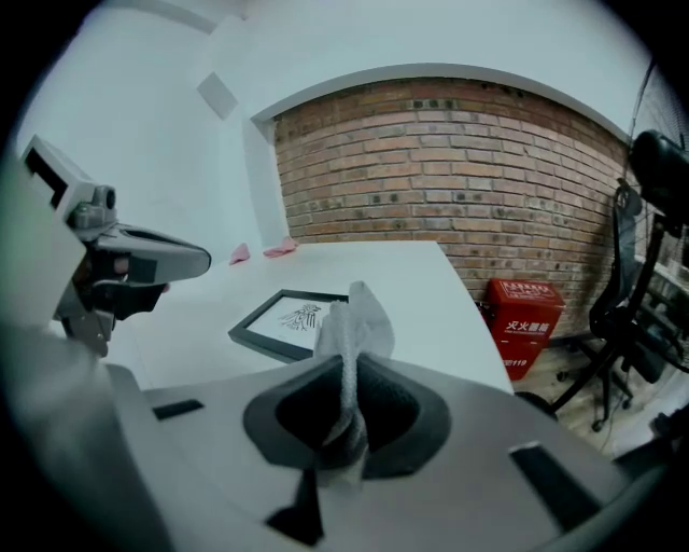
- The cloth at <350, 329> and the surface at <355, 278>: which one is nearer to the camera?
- The cloth at <350, 329>
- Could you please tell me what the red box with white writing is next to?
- The white table
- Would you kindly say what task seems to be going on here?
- The gripper seems to be using a grey cloth to wipe a framed picture.
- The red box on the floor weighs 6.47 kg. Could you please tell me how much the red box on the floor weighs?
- 6.47 kg
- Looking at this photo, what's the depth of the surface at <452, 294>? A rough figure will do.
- 8in
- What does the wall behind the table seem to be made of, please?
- Brick
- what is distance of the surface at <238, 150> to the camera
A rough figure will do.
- 22in
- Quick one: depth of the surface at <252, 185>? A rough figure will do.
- 25in
